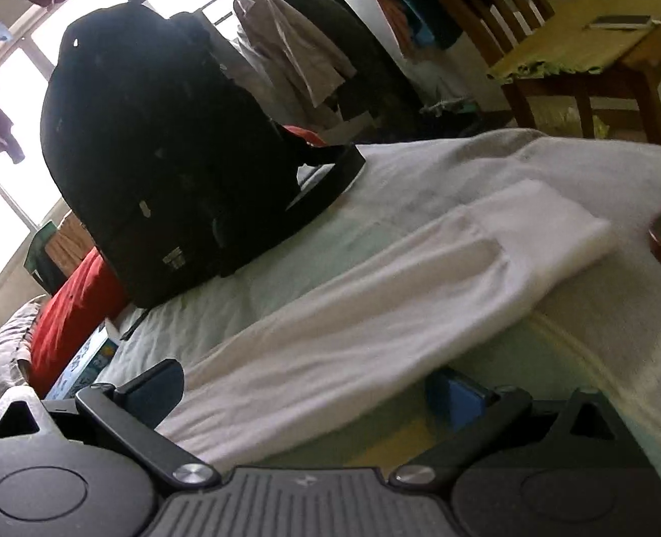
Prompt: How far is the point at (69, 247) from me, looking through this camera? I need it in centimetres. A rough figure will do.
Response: 154 centimetres

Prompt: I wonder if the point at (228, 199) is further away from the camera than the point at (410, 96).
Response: nope

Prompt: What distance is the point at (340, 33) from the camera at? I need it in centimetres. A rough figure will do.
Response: 148 centimetres

